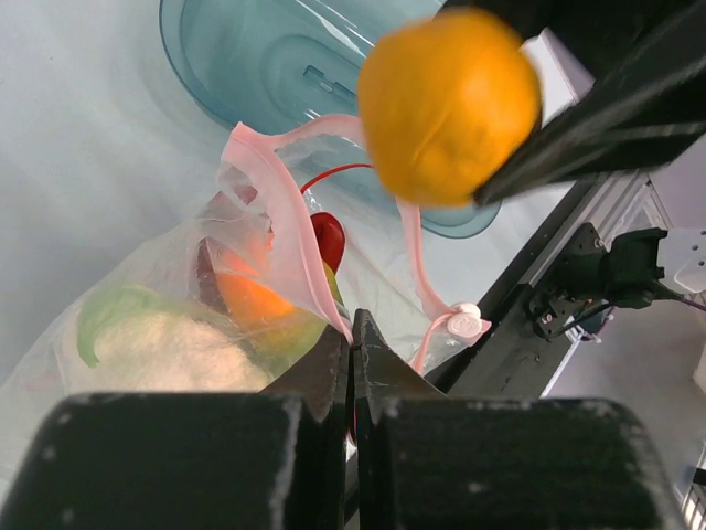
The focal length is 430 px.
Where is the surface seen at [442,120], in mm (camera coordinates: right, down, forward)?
(26, -45, 131)

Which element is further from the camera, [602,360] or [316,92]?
[602,360]

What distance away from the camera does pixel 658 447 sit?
0.705 meters

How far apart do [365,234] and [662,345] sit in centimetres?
61.7

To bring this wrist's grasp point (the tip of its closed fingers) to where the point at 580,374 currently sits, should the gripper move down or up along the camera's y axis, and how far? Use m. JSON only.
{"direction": "down", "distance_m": 0.137}

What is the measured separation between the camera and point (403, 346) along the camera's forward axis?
47.3cm

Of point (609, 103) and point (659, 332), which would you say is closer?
point (609, 103)

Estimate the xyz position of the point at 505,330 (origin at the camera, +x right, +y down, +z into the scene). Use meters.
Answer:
(0.192, 0.080, 0.554)

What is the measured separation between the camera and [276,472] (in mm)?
33

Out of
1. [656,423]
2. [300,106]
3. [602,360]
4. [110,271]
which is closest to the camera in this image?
[110,271]

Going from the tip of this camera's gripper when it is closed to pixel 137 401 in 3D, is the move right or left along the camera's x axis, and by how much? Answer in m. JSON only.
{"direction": "left", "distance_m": 0.016}

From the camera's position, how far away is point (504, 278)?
0.572 meters

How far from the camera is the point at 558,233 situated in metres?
0.637

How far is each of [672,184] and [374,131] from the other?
818 mm

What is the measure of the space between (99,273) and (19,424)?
119 mm

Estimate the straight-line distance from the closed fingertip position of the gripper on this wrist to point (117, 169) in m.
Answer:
0.300

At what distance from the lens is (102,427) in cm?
3.3

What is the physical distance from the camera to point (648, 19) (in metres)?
0.154

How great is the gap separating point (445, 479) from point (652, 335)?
34.11 inches

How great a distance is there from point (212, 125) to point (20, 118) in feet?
0.469

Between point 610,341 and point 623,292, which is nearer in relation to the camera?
point 623,292

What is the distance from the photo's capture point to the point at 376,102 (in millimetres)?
140

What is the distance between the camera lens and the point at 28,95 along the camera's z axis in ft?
1.077

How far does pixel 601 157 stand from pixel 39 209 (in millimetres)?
372

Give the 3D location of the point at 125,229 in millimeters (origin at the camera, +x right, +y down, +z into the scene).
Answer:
(-190, -32, 352)

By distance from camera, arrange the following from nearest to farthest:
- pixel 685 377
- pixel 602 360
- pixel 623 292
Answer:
1. pixel 623 292
2. pixel 602 360
3. pixel 685 377

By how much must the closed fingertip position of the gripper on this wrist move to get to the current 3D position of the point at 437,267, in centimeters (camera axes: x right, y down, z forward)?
(9.8, -1.9, 36.3)
